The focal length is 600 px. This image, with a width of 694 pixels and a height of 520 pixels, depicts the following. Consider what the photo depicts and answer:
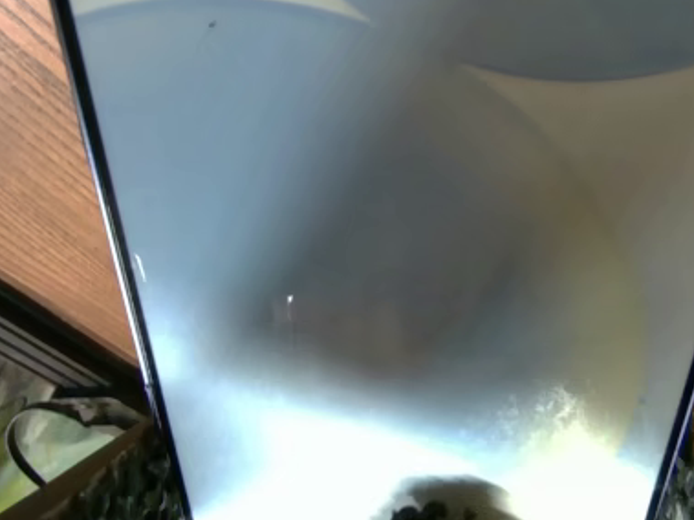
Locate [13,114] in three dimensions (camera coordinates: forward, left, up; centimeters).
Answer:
(26.4, 13.6, 6.0)

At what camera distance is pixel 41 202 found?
1.031 ft

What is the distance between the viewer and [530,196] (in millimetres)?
71

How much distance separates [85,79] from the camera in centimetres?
7.1

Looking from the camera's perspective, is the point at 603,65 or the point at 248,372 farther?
the point at 248,372

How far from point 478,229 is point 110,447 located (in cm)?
5.7

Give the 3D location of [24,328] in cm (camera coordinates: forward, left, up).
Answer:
(41.8, 20.6, -4.4)

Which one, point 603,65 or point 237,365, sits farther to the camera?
point 237,365

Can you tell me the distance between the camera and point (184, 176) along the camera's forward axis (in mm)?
74

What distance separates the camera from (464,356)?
81 mm

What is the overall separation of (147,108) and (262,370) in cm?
3.7

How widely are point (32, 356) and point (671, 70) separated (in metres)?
0.459

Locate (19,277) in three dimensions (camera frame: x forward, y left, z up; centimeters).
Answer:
(38.9, 19.6, -1.0)

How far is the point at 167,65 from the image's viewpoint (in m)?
0.069

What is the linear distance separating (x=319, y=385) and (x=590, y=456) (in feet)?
0.135

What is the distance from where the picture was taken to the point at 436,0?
0.206ft

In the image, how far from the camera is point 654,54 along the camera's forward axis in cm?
6.1

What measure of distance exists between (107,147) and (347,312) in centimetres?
3.5

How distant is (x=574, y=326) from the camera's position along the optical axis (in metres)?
0.077

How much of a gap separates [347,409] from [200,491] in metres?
0.028
